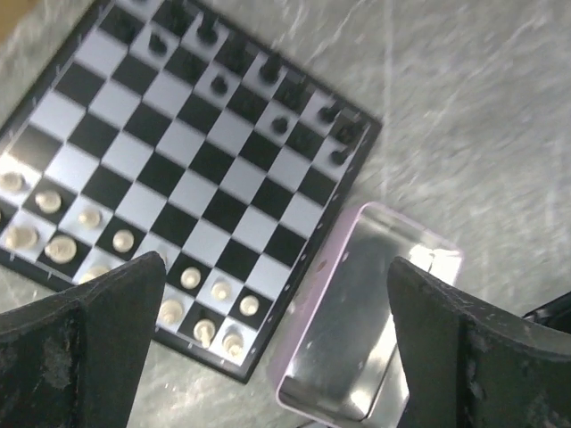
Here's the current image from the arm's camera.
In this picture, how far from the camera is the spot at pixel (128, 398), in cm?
It's 11.6 cm away.

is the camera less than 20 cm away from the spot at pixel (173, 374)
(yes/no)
No.

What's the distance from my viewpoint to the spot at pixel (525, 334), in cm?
About 7.4 cm from the camera.

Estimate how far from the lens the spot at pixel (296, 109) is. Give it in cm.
The spot at pixel (296, 109) sits about 36.6 cm away.

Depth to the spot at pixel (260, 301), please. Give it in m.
0.347 m.

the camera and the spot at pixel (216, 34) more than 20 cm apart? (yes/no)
Yes.

